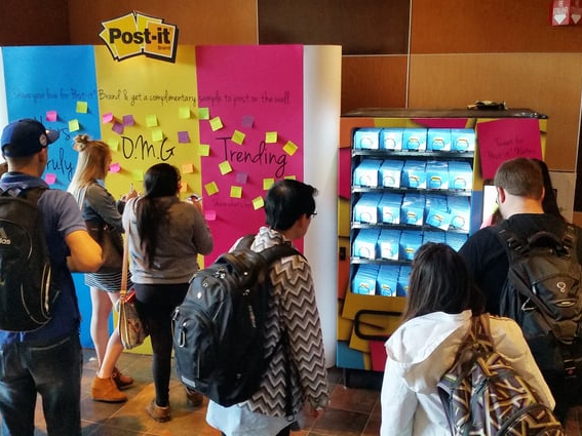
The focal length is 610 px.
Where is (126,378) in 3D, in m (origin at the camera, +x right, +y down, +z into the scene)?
(-0.99, 0.97, 3.69)

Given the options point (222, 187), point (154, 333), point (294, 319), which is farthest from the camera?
point (222, 187)

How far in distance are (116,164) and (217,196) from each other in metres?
0.69

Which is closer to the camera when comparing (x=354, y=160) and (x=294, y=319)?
(x=294, y=319)

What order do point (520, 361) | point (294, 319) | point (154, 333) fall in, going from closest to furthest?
point (520, 361) → point (294, 319) → point (154, 333)

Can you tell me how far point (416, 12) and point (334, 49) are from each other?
0.85 metres

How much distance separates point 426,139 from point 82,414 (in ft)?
7.96

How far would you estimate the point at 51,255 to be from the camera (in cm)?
216

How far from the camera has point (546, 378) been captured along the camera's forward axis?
2.10m

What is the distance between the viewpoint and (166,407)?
3305 mm

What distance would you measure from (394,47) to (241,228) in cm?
159

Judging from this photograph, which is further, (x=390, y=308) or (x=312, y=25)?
(x=312, y=25)

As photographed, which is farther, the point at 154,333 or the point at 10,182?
the point at 154,333

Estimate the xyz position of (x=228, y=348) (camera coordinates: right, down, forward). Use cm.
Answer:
(-19, 40, 189)

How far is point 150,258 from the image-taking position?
302cm

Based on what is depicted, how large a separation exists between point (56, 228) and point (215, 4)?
109 inches

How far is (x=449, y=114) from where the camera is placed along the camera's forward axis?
3.44 meters

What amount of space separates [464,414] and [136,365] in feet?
9.48

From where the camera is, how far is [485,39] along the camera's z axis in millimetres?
3948

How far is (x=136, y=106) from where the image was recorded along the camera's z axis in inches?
149

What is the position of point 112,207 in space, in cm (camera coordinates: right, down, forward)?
(-93, -5, 319)

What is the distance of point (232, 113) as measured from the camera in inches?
144

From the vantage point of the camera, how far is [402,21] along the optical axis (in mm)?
4065
